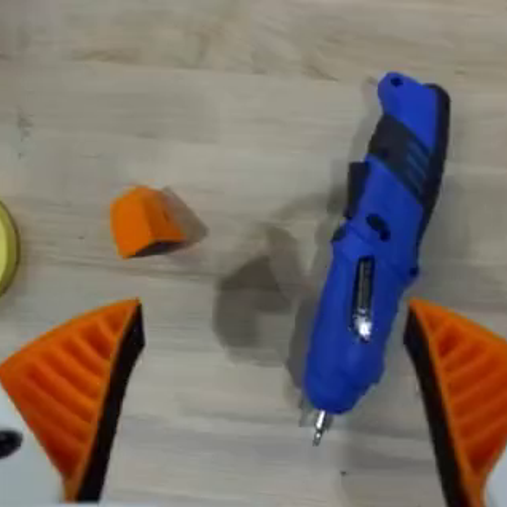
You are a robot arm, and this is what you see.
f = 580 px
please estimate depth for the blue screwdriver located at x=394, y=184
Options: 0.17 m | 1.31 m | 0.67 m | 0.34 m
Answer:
0.34 m
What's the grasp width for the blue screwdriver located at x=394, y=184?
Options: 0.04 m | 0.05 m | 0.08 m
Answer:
0.05 m
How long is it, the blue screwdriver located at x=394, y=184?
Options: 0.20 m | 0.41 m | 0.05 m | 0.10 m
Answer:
0.20 m
